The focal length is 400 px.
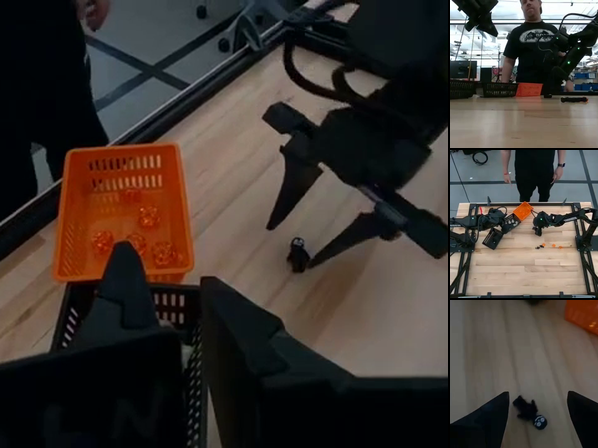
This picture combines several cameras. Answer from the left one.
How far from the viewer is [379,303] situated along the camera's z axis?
0.383 meters

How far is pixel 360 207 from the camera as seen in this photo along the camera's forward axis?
455 mm

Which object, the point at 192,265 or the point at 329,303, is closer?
the point at 192,265

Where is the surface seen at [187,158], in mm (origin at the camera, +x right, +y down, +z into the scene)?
(-45, -78, 483)

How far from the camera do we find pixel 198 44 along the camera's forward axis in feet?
7.662

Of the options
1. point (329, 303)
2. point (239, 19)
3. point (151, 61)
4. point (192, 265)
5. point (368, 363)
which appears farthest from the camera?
point (151, 61)

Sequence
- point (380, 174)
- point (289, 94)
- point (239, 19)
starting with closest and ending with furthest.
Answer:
point (380, 174)
point (289, 94)
point (239, 19)

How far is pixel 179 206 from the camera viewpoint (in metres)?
0.371

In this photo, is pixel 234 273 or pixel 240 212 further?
pixel 240 212

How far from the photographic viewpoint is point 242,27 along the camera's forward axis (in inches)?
24.46

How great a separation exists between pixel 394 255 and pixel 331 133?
177 mm

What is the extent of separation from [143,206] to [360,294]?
0.759 feet

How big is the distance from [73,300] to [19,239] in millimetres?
127

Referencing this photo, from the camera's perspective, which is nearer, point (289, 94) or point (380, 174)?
point (380, 174)

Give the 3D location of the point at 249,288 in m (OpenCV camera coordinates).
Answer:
(0.023, 0.060, 0.381)

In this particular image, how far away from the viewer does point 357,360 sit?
1.142 ft

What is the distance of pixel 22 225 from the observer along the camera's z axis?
0.388 meters

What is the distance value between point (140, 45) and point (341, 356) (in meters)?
2.330

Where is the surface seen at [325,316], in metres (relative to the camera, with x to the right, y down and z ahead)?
(0.089, 0.083, 0.370)

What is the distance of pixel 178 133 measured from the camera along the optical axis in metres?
0.510

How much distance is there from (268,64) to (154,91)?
4.997 ft

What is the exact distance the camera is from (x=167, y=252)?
393 millimetres

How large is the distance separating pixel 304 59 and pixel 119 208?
39.4 cm
